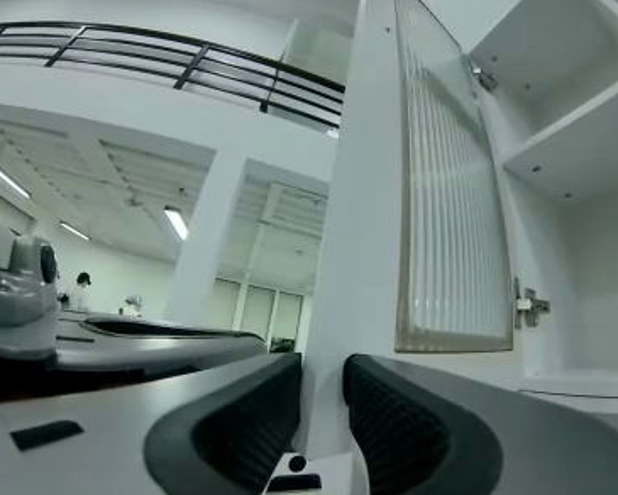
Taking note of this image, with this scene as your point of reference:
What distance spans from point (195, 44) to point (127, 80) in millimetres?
809

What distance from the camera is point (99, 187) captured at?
274.9cm

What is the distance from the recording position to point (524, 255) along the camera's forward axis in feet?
0.92

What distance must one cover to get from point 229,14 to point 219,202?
267.4cm

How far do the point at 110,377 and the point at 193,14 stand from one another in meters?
3.74

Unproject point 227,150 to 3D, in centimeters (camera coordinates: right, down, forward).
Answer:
(-56.6, -66.5, 167.3)

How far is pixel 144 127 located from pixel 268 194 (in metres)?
1.14

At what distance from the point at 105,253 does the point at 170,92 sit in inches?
158.56

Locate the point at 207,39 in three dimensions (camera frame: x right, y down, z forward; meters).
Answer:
(-1.131, -2.200, 2.207)

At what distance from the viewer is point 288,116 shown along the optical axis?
218.1cm

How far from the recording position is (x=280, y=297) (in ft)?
21.43

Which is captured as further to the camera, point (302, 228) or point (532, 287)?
point (302, 228)

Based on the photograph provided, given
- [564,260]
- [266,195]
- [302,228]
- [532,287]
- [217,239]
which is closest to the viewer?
[532,287]

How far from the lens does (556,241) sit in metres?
0.32

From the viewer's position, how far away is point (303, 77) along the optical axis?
2254mm

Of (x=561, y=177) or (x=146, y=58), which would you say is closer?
(x=561, y=177)

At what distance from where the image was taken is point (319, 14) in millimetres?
2481

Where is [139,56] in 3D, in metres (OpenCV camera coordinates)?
(-1.605, -1.730, 1.813)

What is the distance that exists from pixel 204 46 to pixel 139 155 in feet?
4.04

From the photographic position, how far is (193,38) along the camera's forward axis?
1984mm

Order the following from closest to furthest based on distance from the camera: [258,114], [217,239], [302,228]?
[217,239]
[258,114]
[302,228]

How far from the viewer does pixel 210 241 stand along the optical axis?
151.3 centimetres

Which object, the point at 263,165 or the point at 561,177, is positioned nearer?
the point at 561,177
